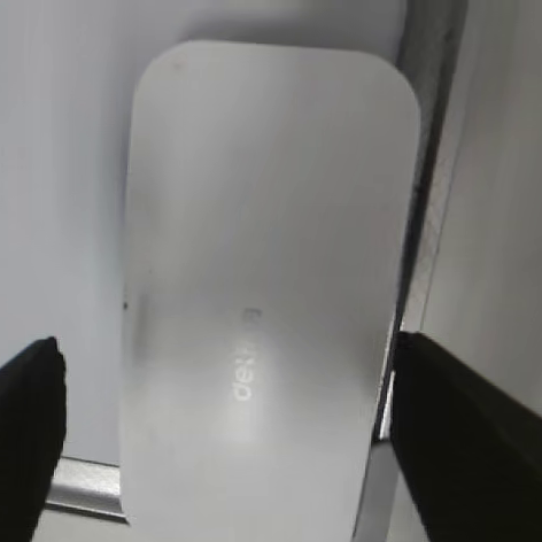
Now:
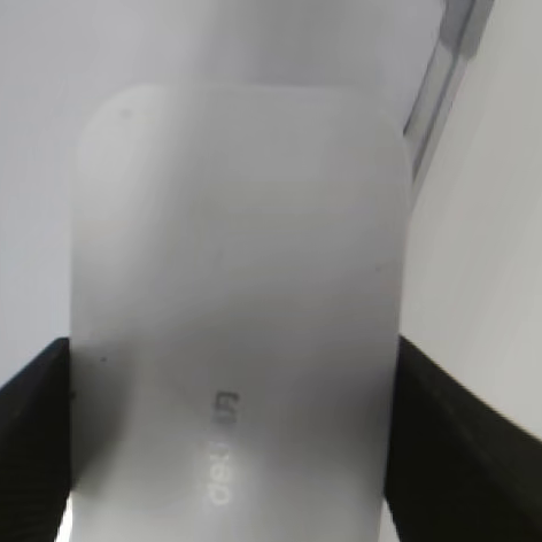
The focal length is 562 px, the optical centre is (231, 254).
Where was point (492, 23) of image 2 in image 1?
out of view
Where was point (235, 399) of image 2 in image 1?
moved
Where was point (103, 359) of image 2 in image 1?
moved
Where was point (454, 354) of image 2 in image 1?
out of view
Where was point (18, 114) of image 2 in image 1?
out of view
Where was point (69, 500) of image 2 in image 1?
moved
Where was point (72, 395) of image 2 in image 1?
on the gripper
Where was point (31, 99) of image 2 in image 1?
out of view
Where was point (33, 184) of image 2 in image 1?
out of view
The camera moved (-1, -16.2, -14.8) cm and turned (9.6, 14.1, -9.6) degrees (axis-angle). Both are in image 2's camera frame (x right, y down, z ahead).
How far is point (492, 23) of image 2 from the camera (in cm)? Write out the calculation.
Same point in image 1: out of view, so can't triangulate
Depth by eye ≈ 29.4 cm
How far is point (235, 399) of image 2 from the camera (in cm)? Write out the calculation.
Same point in image 1: it moved, so can't triangulate
Depth by eye ≈ 10.7 cm
